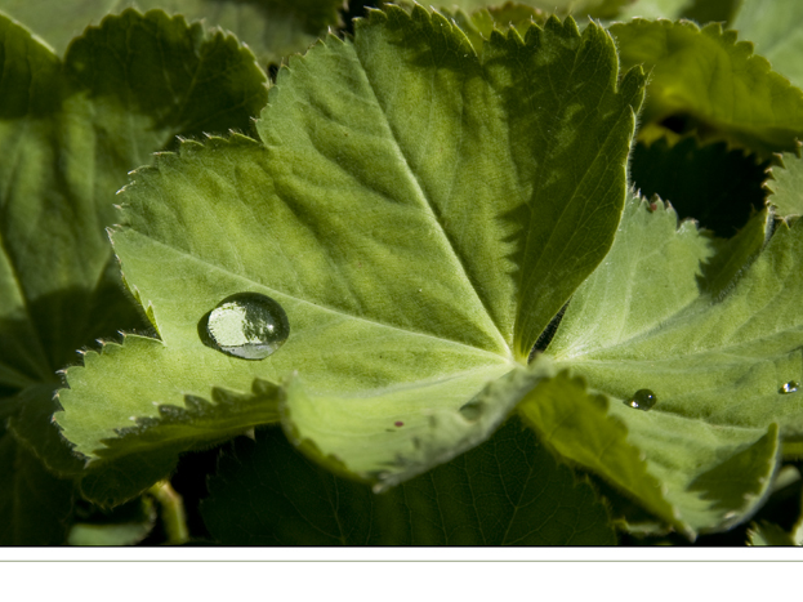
Checking: how far is the reflective water bead at pixel (248, 325) from my camera right now?
[A] 15.2 centimeters
[B] 9.2 centimeters
Answer: [B]
What is the Euclidean distance between the large green leaf at pixel (366, 249) and the reflective water bead at pixel (248, 325)?
Answer: 1.2 centimeters.
